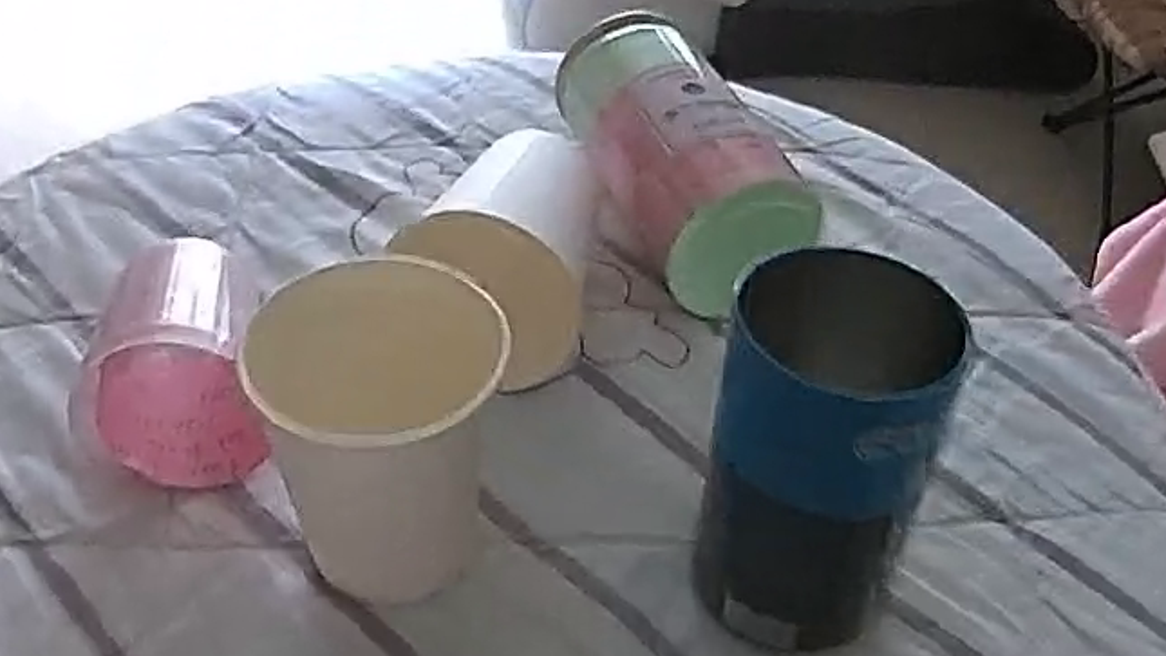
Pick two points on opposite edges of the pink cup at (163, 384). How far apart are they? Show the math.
True span: about 8.2 cm
Endpoints: (141, 252), (182, 490)
Apparent span = sqrt((182 - 141)^2 + (490 - 252)^2) = 242 px
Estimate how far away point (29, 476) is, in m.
0.36
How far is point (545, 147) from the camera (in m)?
0.41
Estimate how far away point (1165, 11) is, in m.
1.46
